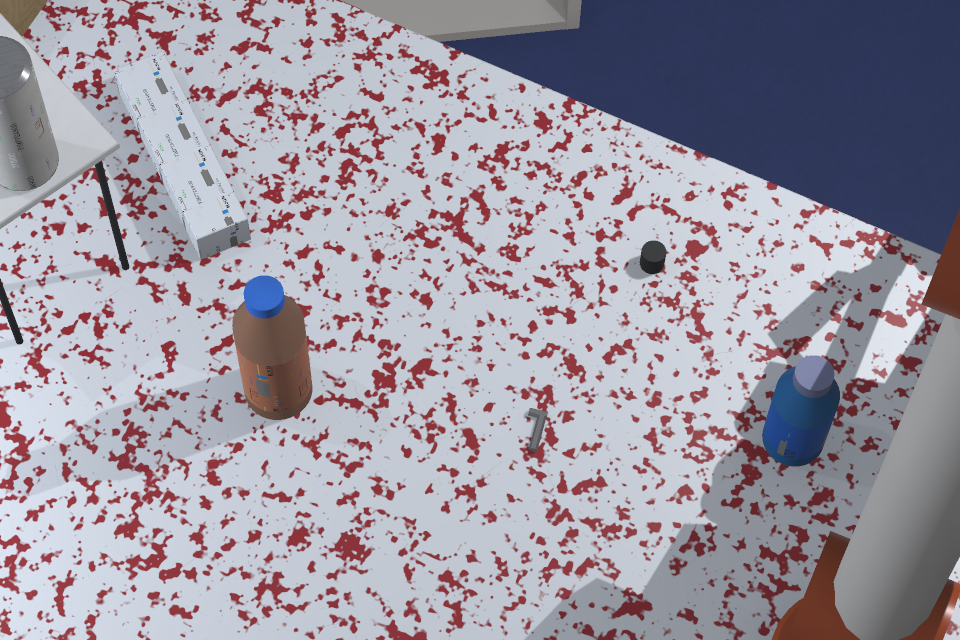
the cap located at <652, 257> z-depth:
1.9 m.
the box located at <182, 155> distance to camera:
1.9 m.
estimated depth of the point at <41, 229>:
1.9 m.
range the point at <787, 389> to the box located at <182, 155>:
0.5 m.
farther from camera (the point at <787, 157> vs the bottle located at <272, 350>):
The point at <787, 157>.
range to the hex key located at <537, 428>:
1.8 m.
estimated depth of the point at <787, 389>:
1.7 m.
